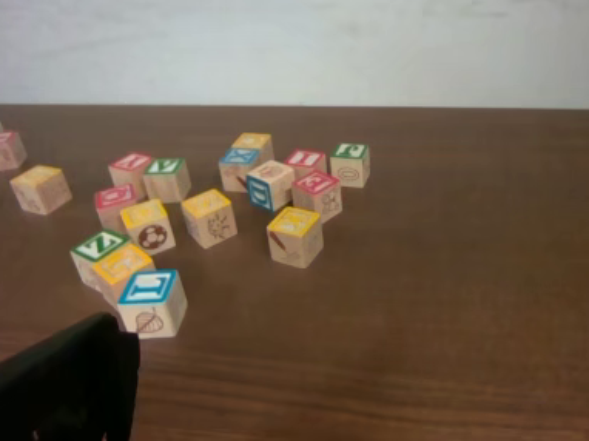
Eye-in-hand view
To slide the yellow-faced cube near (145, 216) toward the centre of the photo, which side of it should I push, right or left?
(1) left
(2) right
1
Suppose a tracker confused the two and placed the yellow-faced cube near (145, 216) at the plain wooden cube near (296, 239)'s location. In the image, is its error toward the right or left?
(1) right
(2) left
1
